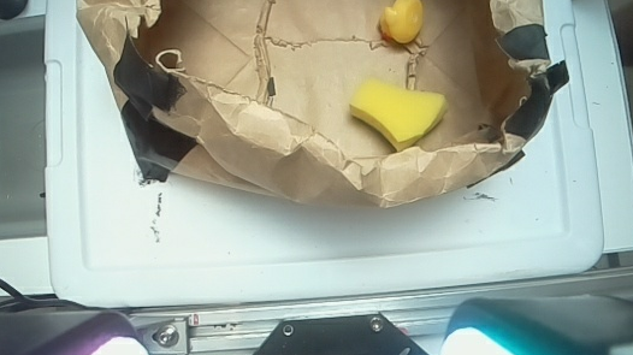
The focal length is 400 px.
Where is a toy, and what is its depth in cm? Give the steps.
Position in the image: (401, 18)
Edge pixels: (380, 18), (423, 18)
Size in the image = 423 - 380 = 43 px
True size: about 3.1 cm
Distance from the camera = focal length * true size / size in the image = 400 * 3.1 / 43 = 28.8 cm
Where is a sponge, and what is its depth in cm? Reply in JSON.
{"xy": [398, 112], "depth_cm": 28.4}
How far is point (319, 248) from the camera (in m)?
0.305
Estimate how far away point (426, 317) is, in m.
0.303
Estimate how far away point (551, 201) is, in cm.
30.8
